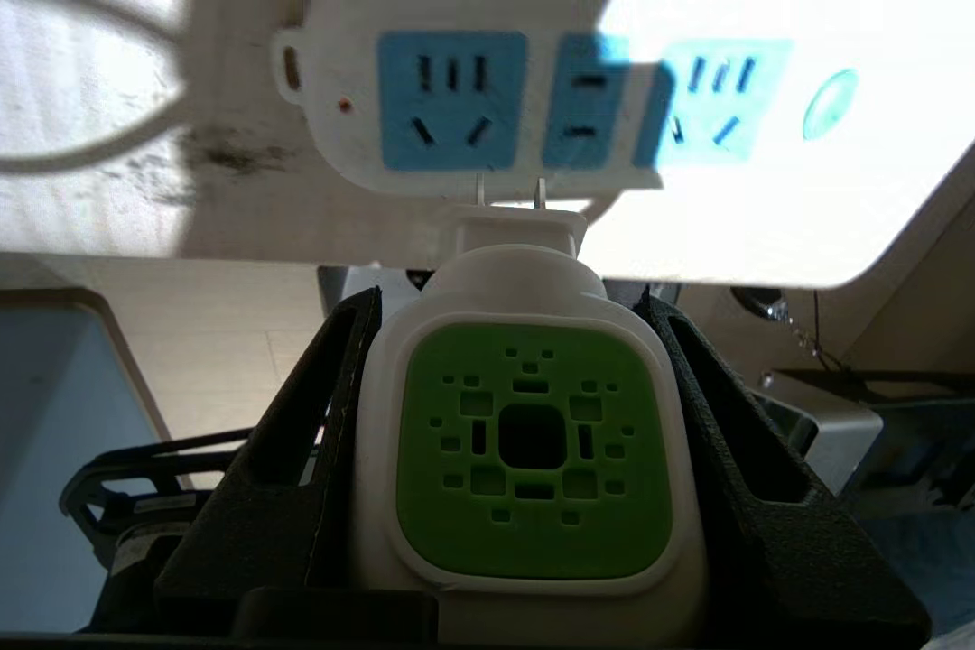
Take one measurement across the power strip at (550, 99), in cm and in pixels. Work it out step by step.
Real span: about 13.7 cm
Endpoints: (288, 99), (779, 99)
Span in pixels = 779 - 288 = 491 px
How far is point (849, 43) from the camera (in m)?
0.151
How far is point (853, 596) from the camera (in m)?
0.067
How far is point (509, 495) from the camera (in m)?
0.078
